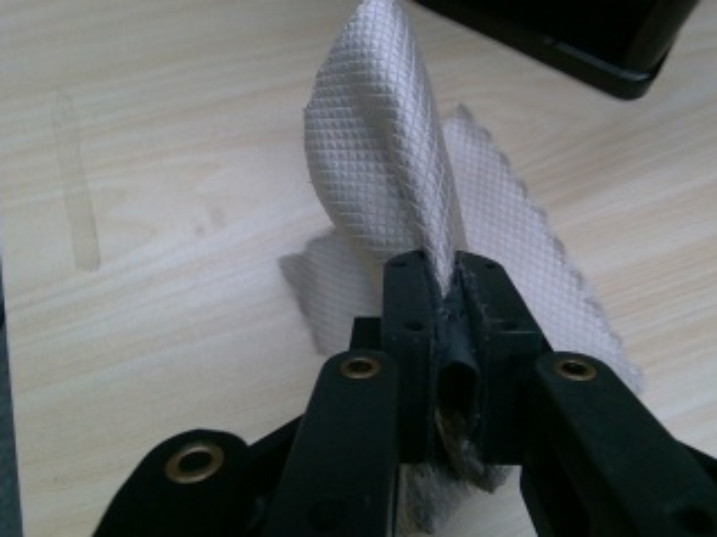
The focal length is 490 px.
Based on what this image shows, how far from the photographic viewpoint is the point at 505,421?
0.078m

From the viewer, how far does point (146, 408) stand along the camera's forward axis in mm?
180

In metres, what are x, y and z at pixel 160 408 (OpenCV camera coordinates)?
(-0.070, 0.050, 0.179)

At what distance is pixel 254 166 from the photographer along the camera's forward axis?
0.686 feet

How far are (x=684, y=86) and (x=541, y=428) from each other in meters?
0.217

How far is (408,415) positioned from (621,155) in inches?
7.04

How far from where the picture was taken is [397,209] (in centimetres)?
11.6

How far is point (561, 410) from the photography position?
6.1 cm

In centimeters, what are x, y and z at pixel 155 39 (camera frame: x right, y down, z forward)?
(-9.4, -10.7, 23.4)

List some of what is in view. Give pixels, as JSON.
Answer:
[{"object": "white textured cloth", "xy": [406, 184]}]

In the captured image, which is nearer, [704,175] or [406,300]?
[406,300]

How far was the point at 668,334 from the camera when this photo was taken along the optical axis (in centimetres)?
17.7

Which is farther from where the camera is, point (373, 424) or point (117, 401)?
point (117, 401)

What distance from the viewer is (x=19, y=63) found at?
0.762 feet

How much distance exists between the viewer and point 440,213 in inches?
4.12

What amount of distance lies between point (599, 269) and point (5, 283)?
0.232 meters

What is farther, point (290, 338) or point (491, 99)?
point (491, 99)

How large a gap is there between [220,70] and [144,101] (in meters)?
0.036
